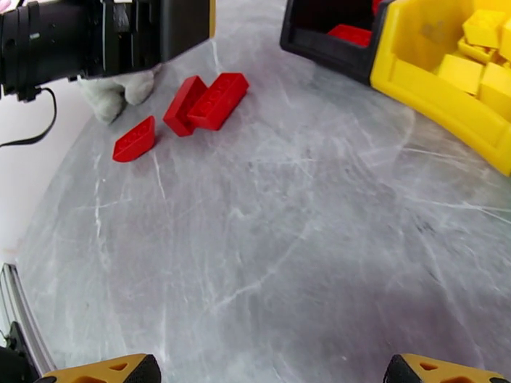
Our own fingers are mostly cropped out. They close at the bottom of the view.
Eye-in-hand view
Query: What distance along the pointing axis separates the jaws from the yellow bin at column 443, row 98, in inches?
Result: roughly 4.6 inches
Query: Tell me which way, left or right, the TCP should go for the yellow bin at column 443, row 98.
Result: right
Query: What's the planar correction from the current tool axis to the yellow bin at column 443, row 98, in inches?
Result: right 4.2 inches, up 3.2 inches
